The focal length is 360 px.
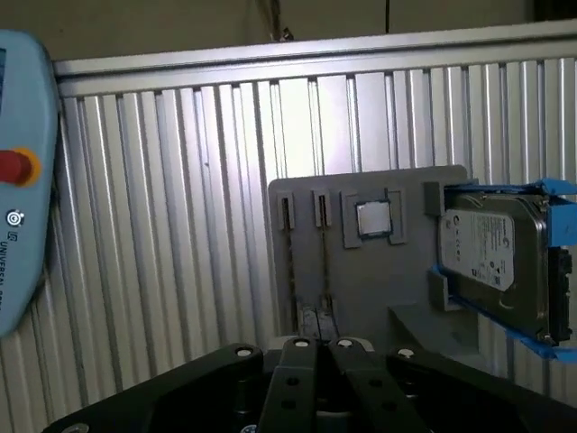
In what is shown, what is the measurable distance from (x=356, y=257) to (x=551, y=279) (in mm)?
175

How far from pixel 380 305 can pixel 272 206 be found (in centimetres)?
15.5

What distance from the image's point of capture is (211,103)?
36.3cm

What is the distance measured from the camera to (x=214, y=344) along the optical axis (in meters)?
0.39

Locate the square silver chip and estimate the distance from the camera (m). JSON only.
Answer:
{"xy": [373, 220], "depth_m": 0.358}

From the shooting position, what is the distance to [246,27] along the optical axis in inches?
43.69

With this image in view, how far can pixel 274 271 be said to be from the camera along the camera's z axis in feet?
1.25

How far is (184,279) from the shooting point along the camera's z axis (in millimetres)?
380

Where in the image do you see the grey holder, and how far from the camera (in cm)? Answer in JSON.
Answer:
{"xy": [360, 280], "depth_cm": 37.4}

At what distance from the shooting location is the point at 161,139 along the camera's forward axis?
1.208 ft

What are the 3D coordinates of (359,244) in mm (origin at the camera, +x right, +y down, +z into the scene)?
(71, 24, 362)

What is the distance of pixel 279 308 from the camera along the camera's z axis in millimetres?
377

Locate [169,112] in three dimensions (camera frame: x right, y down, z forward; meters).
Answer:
(-0.122, -0.111, 0.363)

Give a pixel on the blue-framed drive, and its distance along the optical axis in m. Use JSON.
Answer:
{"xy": [490, 256], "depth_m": 0.279}

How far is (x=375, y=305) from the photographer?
378 mm

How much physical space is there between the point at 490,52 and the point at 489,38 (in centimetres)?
1.4

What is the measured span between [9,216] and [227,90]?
243mm

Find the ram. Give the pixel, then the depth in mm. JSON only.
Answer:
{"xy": [290, 266], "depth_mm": 371}
